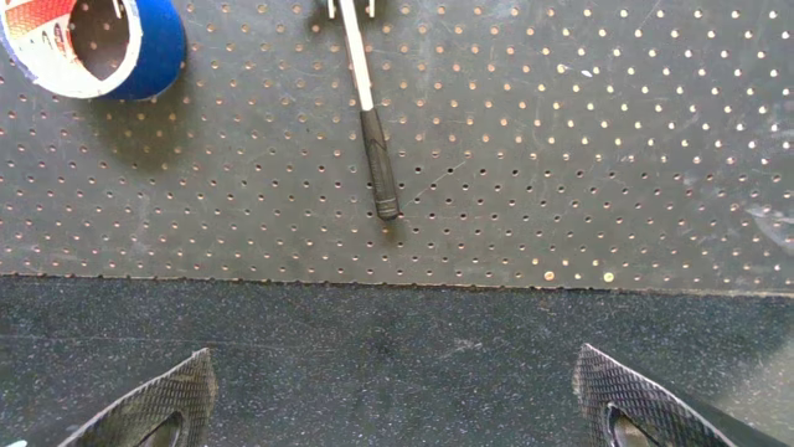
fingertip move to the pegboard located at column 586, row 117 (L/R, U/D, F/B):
right by 13.4cm; up by 0.5cm; forward by 22.6cm
